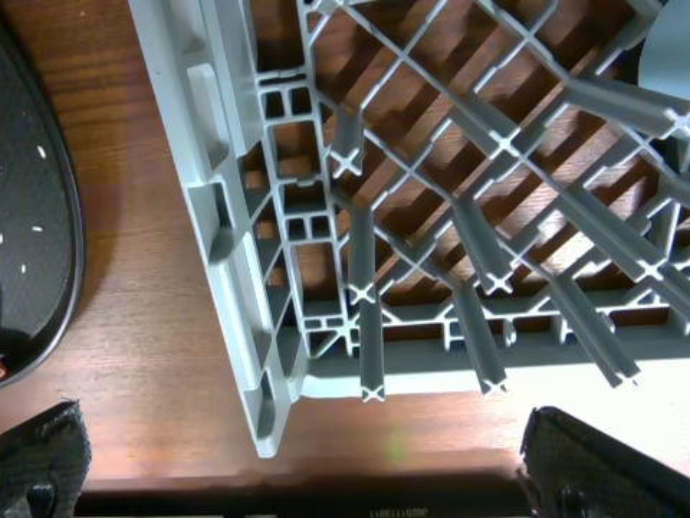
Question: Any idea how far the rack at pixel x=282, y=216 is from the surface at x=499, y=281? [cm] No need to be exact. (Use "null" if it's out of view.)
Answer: 12cm.

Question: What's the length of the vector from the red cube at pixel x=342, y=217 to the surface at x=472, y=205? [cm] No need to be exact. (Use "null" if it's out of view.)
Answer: null

